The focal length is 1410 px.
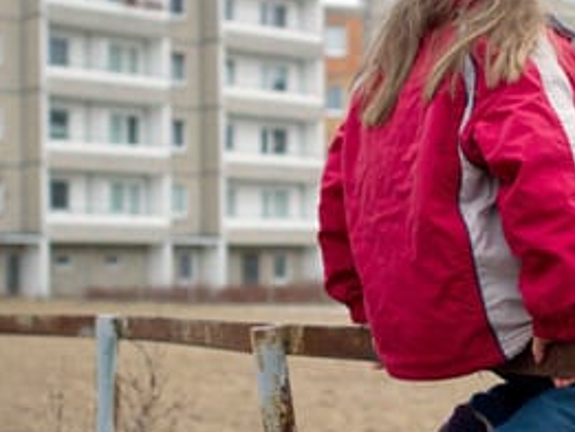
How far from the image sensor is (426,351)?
8.24ft

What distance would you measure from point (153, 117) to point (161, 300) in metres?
10.5

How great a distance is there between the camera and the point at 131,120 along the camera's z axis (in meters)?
56.8

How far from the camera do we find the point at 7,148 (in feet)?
173

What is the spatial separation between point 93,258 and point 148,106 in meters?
6.46

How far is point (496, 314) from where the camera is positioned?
246 centimetres

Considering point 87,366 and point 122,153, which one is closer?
point 87,366

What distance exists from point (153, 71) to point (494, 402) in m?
54.8

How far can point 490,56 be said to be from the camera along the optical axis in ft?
8.13

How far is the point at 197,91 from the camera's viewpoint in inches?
2325

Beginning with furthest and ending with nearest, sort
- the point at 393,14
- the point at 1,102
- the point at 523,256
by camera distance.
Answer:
the point at 1,102 > the point at 393,14 > the point at 523,256

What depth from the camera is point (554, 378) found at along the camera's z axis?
2494 mm

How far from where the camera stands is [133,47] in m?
56.9

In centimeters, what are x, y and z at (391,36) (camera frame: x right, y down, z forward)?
(20, -35, 276)

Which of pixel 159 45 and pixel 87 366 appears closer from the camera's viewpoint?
pixel 87 366

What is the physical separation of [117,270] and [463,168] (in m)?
54.4

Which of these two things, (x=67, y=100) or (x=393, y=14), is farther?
(x=67, y=100)

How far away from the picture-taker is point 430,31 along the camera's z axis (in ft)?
9.00

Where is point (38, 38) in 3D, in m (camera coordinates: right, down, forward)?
(-9.28, -6.61, 52.48)

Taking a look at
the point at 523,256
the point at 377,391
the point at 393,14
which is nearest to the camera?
the point at 523,256

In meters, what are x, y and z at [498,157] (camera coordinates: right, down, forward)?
(0.35, -0.10, 2.35)

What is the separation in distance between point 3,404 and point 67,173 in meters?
42.2

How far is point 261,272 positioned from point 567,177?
5886 cm
